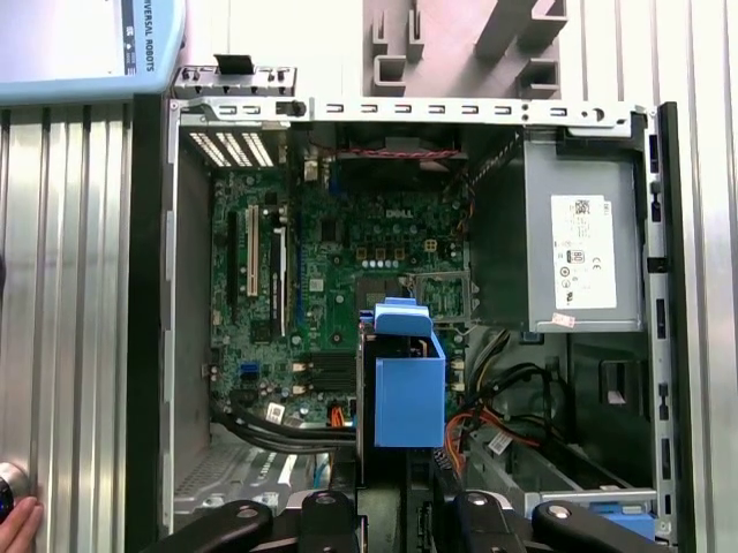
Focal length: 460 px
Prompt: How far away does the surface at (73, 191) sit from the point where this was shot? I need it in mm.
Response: 453

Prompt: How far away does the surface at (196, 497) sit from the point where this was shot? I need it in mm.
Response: 303

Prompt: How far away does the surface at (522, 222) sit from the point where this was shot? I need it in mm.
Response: 316

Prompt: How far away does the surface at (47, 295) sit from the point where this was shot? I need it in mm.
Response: 446

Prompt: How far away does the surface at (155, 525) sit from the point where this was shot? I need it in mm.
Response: 272

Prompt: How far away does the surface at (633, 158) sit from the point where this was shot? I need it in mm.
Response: 313

